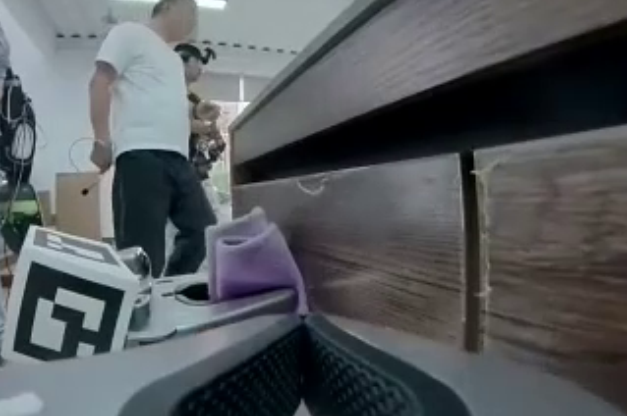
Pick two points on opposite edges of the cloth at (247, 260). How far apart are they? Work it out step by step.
True span ~ 6.7 cm
Endpoints: (207, 260), (295, 260)
Span in the image = 295 - 207 = 88 px
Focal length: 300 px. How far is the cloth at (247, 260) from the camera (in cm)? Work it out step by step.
Distance = focal length * true span / span in the image = 300 * 6.7 / 88 = 22.8 cm
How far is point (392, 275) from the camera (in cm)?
14.9
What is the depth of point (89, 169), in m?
3.590
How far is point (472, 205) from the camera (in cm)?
10.8
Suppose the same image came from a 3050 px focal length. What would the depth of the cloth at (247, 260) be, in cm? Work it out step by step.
Distance = focal length * true span / span in the image = 3050 * 6.7 / 88 = 232.2 cm
